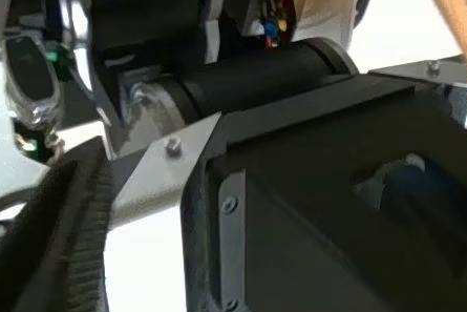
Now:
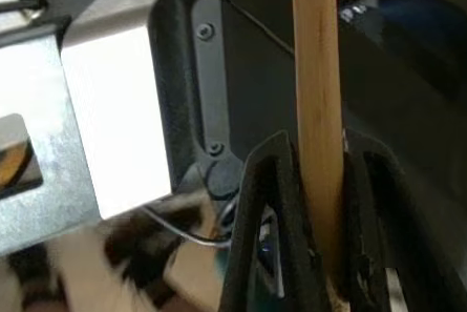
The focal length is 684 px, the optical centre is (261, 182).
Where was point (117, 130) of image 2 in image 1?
[142, 299]
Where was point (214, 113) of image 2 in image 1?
[233, 274]
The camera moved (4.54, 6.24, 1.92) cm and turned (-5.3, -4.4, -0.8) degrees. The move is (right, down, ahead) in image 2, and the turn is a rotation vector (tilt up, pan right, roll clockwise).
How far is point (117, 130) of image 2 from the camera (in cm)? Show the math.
Same point in image 1: (142, 299)
Lens distortion: small
Corrected for the turn = (142, 299) rotated by (5.3, 4.4, 0.8) degrees = (195, 233)
Disparity in y = 233 - 130 = 103 px
Pixels from centre = 233 - 182 = 51 px
Depth = (focal length × move down - pixels from centre × move ahead) / disparity = (684 × 6.24 - 51 × 1.92) / 103 = (4268.16 - 97.92) / 103 = 4170.24 / 103 = 40.5 cm
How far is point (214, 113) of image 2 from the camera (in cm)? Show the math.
Same point in image 1: (233, 274)
Lens distortion: small
Corrected for the turn = (233, 274) rotated by (5.3, 4.4, 0.8) degrees = (285, 210)
Disparity in y = 210 - 113 = 97 px
Pixels from centre = 210 - 182 = 28 px
Depth = (focal length × move down - pixels from centre × move ahead) / disparity = (684 × 6.24 - 28 × 1.92) / 97 = (4268.16 - 53.76) / 97 = 4214.4 / 97 = 43.4 cm
